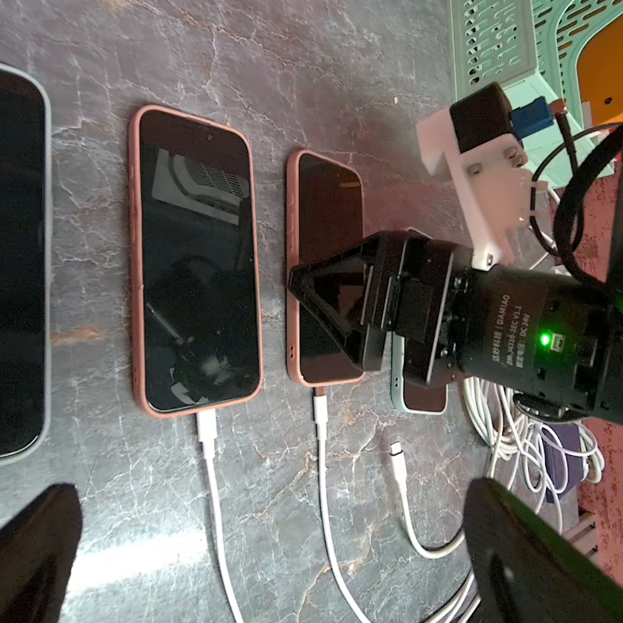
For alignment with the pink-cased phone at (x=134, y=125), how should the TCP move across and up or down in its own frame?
0.070 metres left; 0.057 metres up.
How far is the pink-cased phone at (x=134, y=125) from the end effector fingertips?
~0.178 metres.
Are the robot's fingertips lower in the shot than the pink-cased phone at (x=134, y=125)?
Yes.
